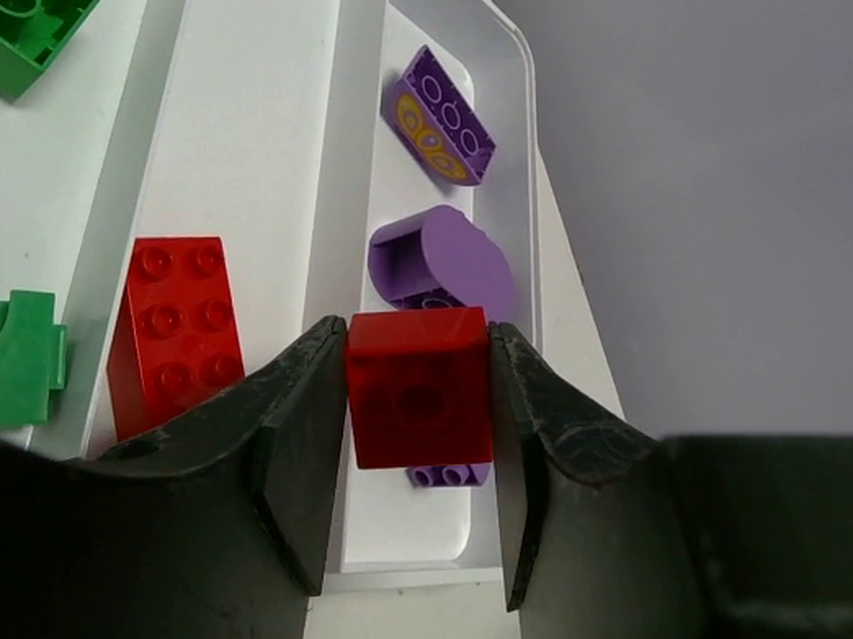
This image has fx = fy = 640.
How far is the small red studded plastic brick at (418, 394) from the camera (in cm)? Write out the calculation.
True span ≈ 3.5 cm
Endpoints: (415, 308), (422, 467)
Span in the image = sqrt((422 - 415)^2 + (467 - 308)^2) = 159 px
Depth = focal length * true span / span in the image = 640 * 3.5 / 159 = 14.1 cm
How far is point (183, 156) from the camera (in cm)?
21.4
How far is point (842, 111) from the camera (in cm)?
38.3
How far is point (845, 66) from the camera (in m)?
0.378
